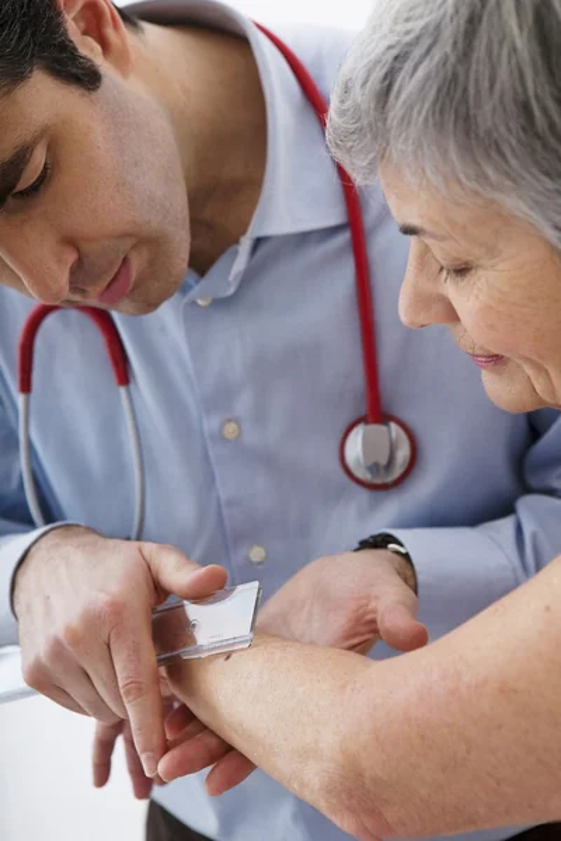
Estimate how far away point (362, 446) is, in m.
1.194
